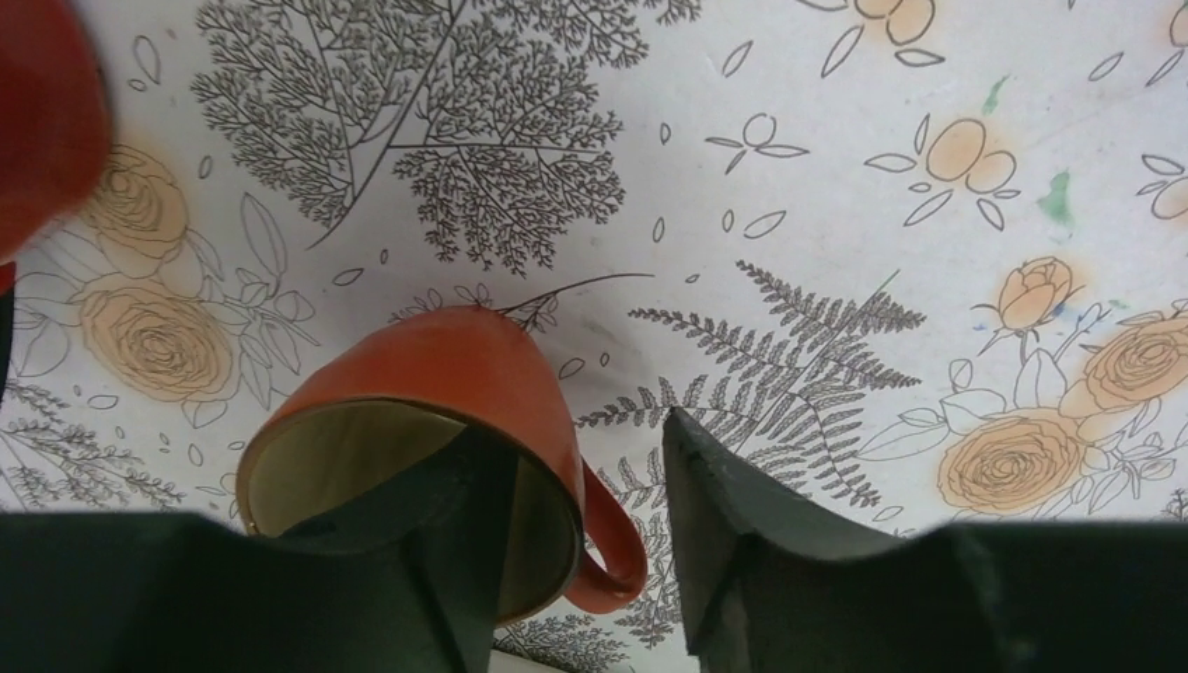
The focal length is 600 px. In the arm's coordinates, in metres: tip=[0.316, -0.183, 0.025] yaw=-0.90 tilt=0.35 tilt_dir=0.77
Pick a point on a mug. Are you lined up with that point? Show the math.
Mug: pixel (451, 370)
Where the gripper would land: (588, 418)
Gap right in the picture ≈ -0.022 m
Gap up in the picture ≈ 0.033 m
Picture right, in the arm's axes = (cos(yaw), sin(yaw)) = (cos(-0.90), sin(-0.90)) = (0.622, -0.783)
Picture up, in the arm's axes = (-sin(yaw), cos(yaw)) = (0.783, 0.622)
Move = gap right × picture right + gap up × picture up = -0.022 × (0.622, -0.783) + 0.033 × (0.783, 0.622) = (0.012, 0.038) m
Goal = tip + move = (0.316, -0.183) + (0.012, 0.038) = (0.328, -0.145) m
Length of the move = √(0.012² + 0.038²) = 0.040 m
Lined up (within 0.02 m)? 0.040 ≥ 0.02, so no
